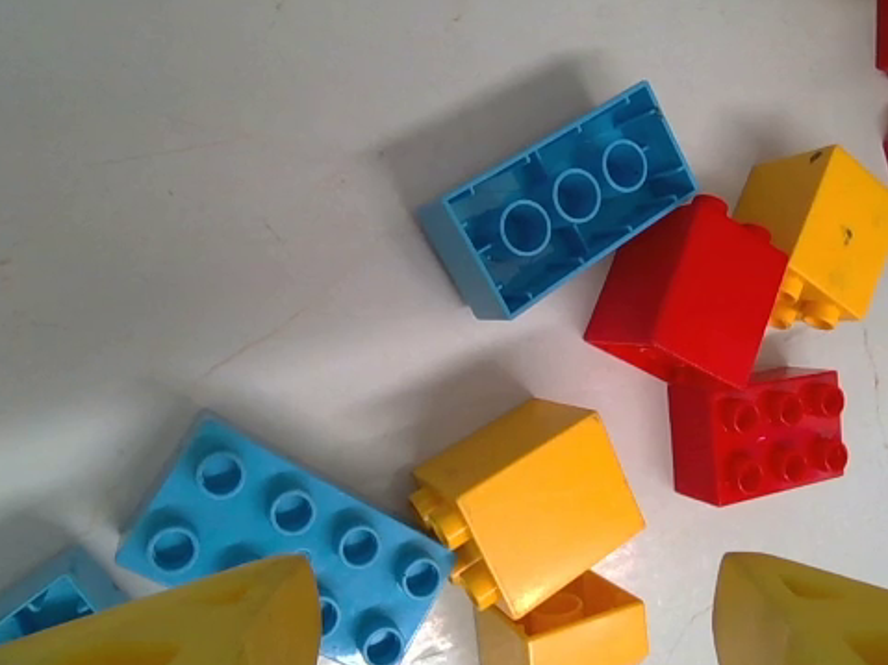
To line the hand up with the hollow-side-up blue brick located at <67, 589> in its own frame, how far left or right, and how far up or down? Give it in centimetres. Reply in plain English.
It's 8.1 cm left and 2.9 cm down.
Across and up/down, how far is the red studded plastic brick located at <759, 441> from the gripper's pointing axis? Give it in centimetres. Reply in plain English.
Shift 6.8 cm right and 4.5 cm down.
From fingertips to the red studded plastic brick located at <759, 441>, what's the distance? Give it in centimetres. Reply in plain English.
That's about 12.7 cm.
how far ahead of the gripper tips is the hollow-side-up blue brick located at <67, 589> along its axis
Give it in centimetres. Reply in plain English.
Roughly 2.7 cm ahead of the tips.
